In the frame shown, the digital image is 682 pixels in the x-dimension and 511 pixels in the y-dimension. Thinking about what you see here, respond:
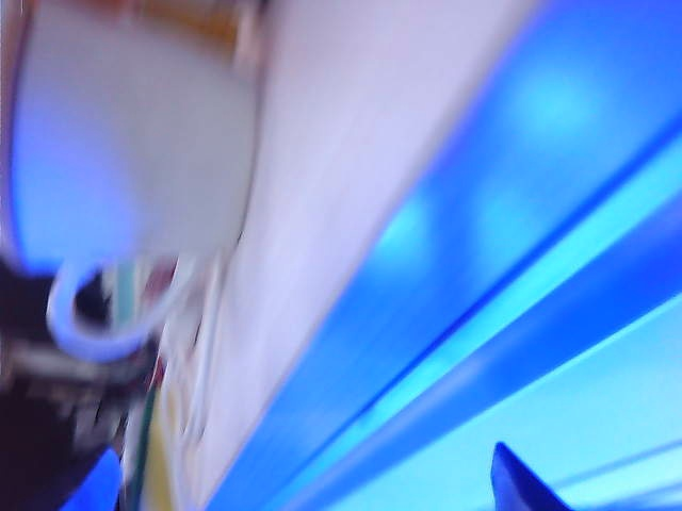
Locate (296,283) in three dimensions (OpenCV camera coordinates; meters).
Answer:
(-0.011, 0.006, 0.103)

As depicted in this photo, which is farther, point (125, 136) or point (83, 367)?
point (83, 367)

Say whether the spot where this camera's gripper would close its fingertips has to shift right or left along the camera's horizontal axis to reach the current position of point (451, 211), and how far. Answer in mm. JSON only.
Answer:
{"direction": "right", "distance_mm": 22}

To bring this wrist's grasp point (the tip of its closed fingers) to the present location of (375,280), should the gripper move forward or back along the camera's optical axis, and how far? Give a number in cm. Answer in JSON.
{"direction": "back", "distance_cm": 2.4}

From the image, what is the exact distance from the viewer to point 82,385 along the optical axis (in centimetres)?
130.8

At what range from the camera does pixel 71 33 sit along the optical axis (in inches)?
5.93

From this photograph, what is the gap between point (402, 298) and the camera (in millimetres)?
75

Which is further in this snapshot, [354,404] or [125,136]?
[125,136]

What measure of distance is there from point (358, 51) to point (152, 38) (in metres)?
0.116

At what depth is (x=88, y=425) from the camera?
1497 mm

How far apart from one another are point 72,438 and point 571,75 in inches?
67.82

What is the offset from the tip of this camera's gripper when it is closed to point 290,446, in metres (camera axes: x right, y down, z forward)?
(-0.007, 0.016, 0.039)

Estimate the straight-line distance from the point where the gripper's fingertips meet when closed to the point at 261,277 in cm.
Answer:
5.9

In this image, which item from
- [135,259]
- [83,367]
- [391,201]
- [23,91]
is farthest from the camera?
[83,367]

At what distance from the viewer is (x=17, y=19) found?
144mm

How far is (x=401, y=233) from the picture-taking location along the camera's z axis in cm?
6.4

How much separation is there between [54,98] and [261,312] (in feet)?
0.297

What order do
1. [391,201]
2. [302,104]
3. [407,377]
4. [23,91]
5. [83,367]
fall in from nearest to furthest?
[391,201]
[407,377]
[302,104]
[23,91]
[83,367]

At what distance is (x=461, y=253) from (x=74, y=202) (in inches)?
5.56

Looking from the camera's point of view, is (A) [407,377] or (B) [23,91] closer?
(A) [407,377]

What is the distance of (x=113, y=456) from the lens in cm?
8.7

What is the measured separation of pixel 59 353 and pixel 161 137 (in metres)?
1.336

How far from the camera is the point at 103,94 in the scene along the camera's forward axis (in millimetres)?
154

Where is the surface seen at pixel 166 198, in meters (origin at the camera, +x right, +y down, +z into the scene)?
(-0.064, -0.020, 0.172)

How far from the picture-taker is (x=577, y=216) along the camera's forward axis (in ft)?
0.198

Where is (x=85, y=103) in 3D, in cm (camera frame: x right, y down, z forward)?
(-8.1, -4.7, 15.1)
